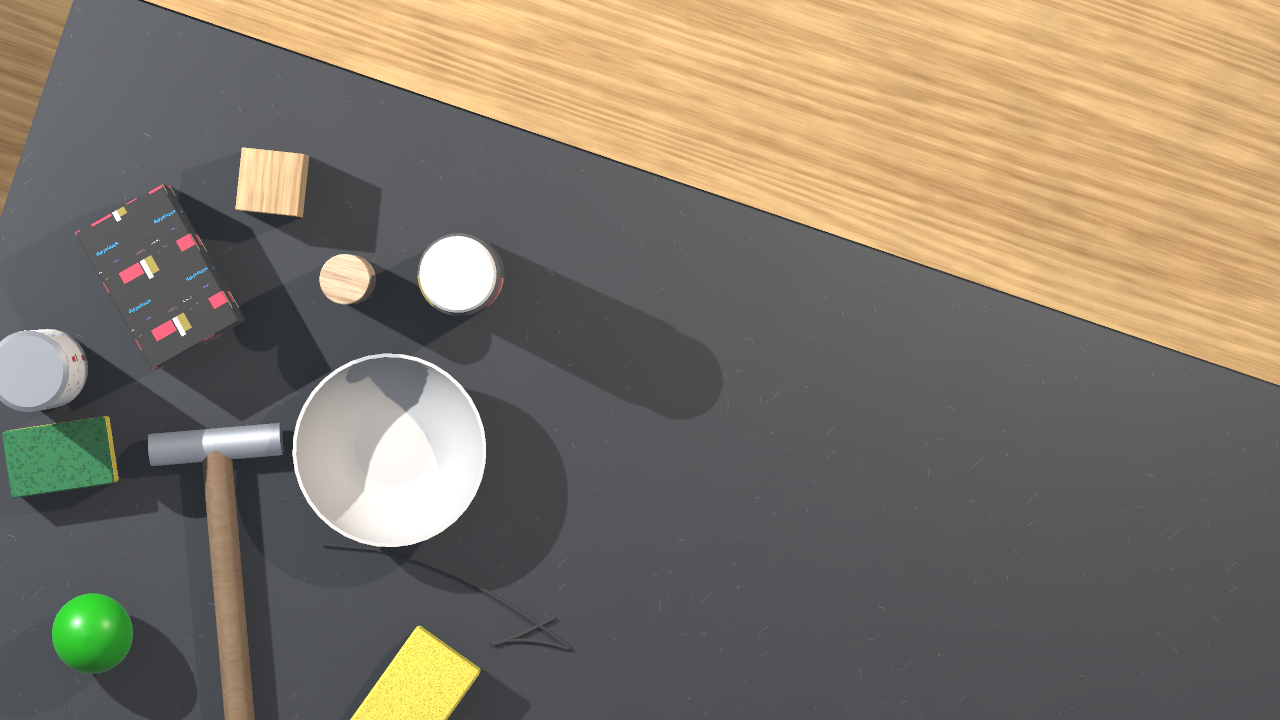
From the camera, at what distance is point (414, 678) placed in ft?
11.280

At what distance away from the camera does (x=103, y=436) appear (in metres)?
3.435

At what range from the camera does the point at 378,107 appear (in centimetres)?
346.4

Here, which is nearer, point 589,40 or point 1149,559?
point 1149,559

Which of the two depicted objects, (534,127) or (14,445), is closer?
(14,445)

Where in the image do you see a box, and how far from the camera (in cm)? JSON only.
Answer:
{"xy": [160, 276], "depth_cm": 340.3}

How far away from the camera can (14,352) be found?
10.977 feet

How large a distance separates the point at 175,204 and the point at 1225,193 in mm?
1236

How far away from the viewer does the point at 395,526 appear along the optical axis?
3.447 m

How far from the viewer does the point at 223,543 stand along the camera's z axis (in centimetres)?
344.5

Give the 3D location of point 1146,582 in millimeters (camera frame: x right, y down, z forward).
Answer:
(425, 187, 3469)

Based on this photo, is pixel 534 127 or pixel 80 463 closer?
pixel 80 463

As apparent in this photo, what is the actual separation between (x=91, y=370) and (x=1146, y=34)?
1250 millimetres

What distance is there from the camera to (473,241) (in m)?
3.337

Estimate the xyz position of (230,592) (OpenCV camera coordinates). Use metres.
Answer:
(-0.341, 0.194, 3.445)

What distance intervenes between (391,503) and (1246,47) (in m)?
1.173

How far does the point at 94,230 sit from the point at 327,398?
0.778 ft

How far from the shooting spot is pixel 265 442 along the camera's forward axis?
11.294 ft

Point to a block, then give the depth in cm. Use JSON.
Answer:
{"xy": [272, 182], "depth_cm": 341.3}
